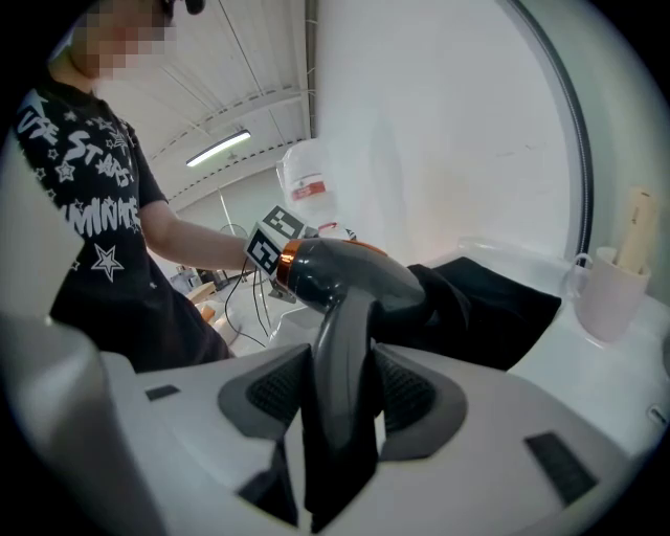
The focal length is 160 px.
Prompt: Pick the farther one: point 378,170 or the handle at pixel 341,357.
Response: Point 378,170

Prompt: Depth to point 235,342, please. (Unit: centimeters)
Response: 129.7 centimeters

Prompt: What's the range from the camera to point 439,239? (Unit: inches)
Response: 19.1 inches

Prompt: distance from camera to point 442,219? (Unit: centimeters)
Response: 44.2 centimeters

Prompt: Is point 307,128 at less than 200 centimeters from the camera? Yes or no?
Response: No

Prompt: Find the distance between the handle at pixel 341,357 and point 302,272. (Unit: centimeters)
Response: 6.6 centimeters

